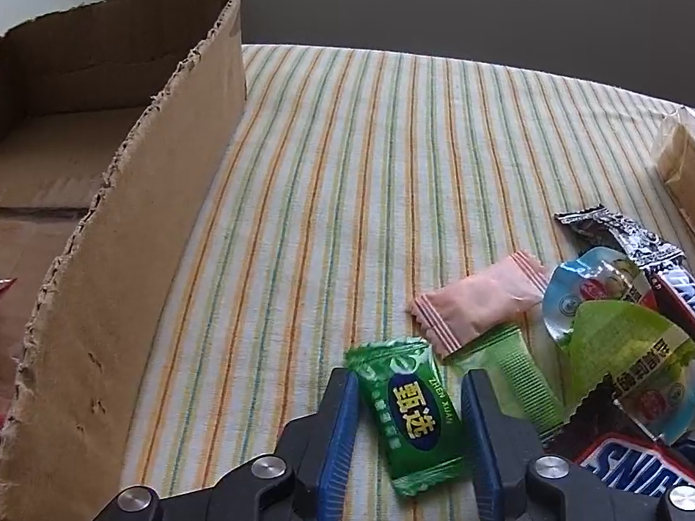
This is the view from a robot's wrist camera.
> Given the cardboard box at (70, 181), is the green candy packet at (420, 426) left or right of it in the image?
right
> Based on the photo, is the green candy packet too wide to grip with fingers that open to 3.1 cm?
nope
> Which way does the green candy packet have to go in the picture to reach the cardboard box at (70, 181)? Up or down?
up
